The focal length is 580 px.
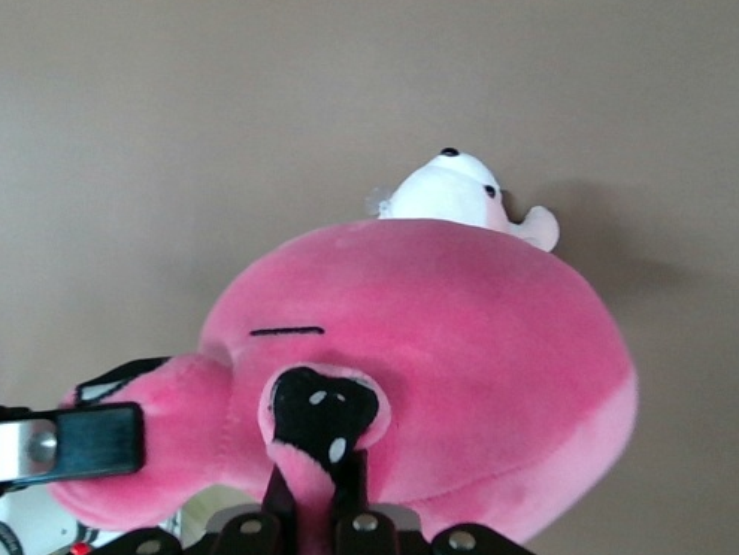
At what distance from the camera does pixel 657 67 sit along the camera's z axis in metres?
0.467

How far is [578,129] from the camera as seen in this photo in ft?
1.674

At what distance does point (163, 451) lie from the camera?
193 mm

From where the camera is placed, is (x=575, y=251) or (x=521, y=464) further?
(x=575, y=251)

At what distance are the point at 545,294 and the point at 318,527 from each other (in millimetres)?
120

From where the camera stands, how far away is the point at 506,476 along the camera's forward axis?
6.97 inches

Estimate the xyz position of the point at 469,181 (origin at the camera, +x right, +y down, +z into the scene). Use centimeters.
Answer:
(7.5, -7.2, 43.4)

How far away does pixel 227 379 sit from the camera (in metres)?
0.200

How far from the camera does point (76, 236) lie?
1.076 metres

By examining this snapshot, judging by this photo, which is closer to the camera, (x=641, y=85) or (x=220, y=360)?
(x=220, y=360)

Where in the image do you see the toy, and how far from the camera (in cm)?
(476,327), 18.8 cm

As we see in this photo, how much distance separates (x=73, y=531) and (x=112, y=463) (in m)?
0.840

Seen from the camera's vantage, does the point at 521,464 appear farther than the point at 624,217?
No

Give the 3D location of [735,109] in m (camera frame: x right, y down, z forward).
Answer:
(0.279, -0.128, 0.439)

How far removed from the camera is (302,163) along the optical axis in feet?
2.331

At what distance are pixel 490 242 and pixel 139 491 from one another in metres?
0.154

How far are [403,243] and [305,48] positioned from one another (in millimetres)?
546

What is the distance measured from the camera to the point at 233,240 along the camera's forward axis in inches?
31.77
